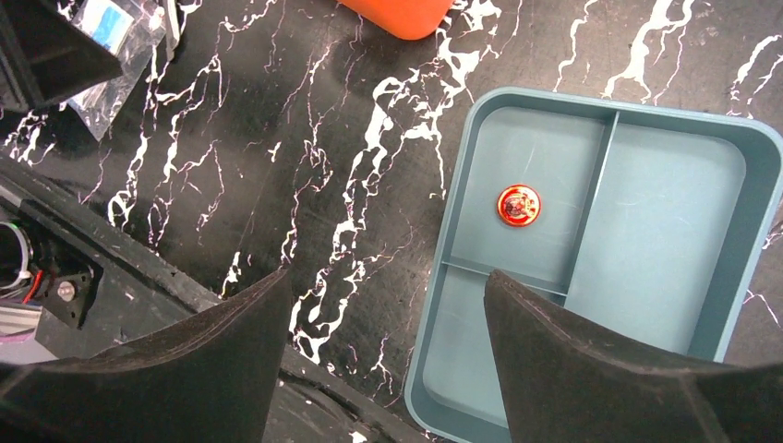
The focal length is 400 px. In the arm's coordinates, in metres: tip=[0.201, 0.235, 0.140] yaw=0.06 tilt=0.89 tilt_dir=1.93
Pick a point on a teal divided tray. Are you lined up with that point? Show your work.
Teal divided tray: at (665, 230)
Going straight down, the gripper lands at: (441, 250)
Gap right in the image ≈ 0.126 m
Gap up in the image ≈ 0.012 m
Image right, in the arm's axes = (cos(yaw), sin(yaw)) = (cos(0.06), sin(0.06)) = (0.998, 0.060)
Image up, in the arm's axes = (-sin(yaw), cos(yaw)) = (-0.060, 0.998)
Move = gap right × image right + gap up × image up = 0.126 × (0.998, 0.060) + 0.012 × (-0.060, 0.998) = (0.125, 0.020) m
New position = tip + move = (0.201, 0.235) + (0.125, 0.020) = (0.326, 0.255) m
Distance to move = √(0.125² + 0.020²) = 0.127 m
Lined up (within 0.02 m)? 0.127 ≥ 0.02, so no
